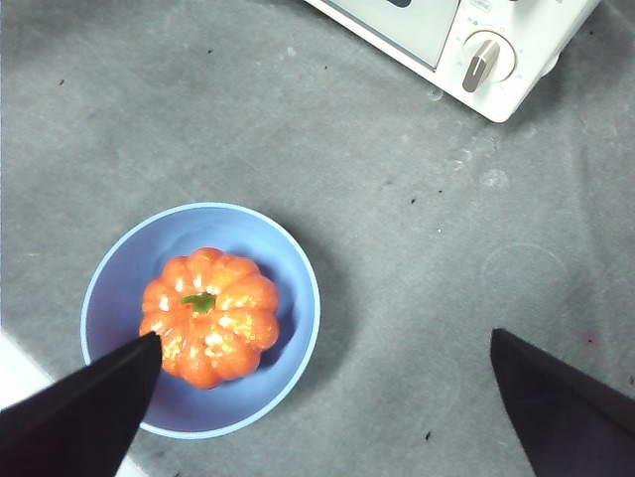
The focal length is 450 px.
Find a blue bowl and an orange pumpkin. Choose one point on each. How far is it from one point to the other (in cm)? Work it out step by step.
Blue bowl: at (184, 411), depth ~ 26.0 cm
Orange pumpkin: at (210, 307), depth ~ 25.5 cm
Offset in the image plane ~ 6.3 cm
Depth offset = 26.0 - 25.5 = 0.5 cm
Total distance = sqrt(offset in the image plane**2 + depth offset**2) = sqrt(6.3**2 + 0.5**2) = 6.3 cm
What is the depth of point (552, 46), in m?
0.260
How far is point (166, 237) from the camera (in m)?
0.292
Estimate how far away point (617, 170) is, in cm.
35.8
